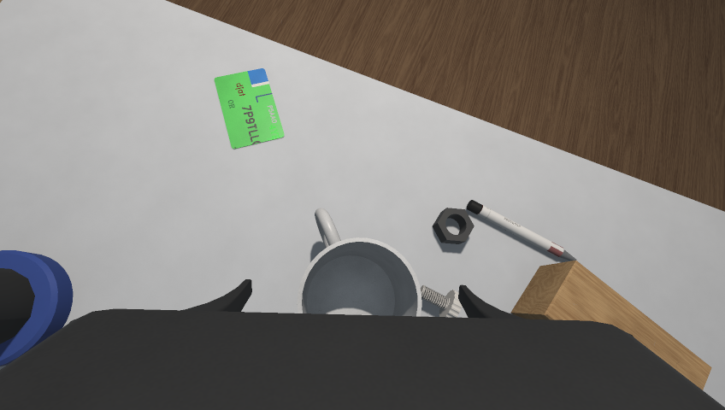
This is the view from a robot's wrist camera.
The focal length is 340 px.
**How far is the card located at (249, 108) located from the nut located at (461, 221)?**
24.8 cm.

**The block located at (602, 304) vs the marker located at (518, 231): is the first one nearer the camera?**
Yes.

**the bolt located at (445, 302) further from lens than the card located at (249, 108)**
No.

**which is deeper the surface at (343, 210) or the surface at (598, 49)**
The surface at (598, 49).

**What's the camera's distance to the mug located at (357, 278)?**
31.2 cm.

